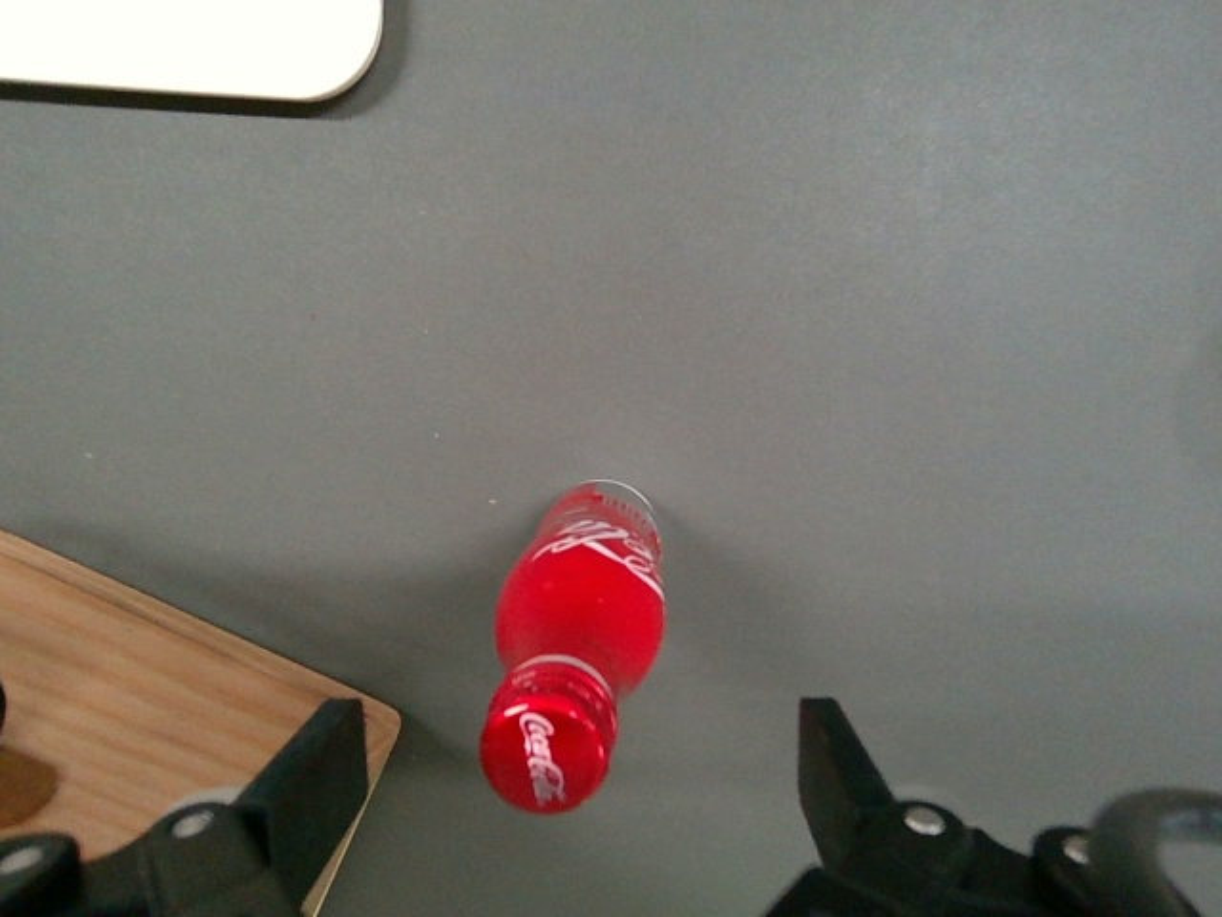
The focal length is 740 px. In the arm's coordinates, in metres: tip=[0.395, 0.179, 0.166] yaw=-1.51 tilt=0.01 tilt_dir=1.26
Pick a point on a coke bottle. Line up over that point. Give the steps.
Coke bottle: at (579, 610)
Where the gripper would land: (576, 695)
Offset right in the picture: about -0.003 m
Offset up in the picture: about 0.004 m
Picture right, in the arm's axes = (cos(yaw), sin(yaw)) = (cos(-1.51), sin(-1.51)) = (0.061, -0.998)
Picture up, in the arm's axes = (-sin(yaw), cos(yaw)) = (0.998, 0.061)
Move = offset right * picture right + offset up * picture up = -0.003 * (0.061, -0.998) + 0.004 * (0.998, 0.061) = (0.004, 0.003) m
New position = tip + move = (0.395, 0.179) + (0.004, 0.003) = (0.399, 0.182) m
Distance to move = sqrt(0.004^2 + 0.003^2) = 0.005 m
Lined up before the move (within 0.02 m)? 0.005 < 0.02, so yes
